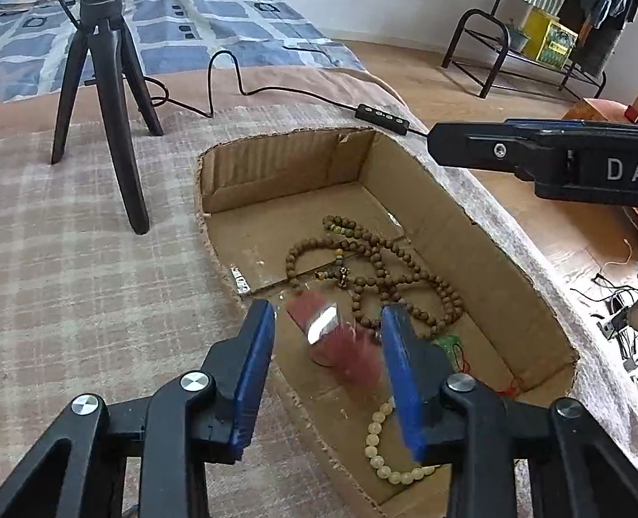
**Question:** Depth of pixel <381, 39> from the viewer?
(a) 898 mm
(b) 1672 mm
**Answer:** (b)

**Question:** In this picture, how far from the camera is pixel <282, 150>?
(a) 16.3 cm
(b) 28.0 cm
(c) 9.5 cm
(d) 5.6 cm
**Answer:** (b)

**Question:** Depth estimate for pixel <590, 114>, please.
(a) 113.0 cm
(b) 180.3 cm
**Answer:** (a)

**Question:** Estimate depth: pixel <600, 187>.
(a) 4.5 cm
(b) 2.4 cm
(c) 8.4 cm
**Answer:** (c)

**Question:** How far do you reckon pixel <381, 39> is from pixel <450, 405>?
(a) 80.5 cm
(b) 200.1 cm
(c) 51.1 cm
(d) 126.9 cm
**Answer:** (b)

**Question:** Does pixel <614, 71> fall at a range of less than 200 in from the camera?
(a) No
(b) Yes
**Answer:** (b)

